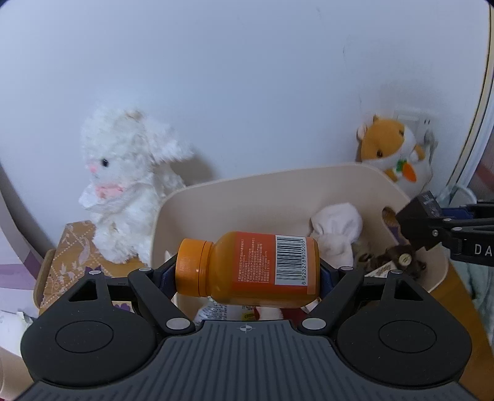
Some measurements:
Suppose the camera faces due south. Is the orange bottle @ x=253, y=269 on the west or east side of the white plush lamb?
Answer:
west
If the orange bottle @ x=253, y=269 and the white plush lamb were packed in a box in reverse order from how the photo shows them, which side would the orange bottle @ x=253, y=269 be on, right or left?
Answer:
left
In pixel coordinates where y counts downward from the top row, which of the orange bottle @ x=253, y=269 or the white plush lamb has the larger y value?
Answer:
the orange bottle
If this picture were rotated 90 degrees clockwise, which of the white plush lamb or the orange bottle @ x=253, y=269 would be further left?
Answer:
the orange bottle
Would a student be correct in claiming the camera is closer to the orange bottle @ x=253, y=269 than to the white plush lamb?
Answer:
yes
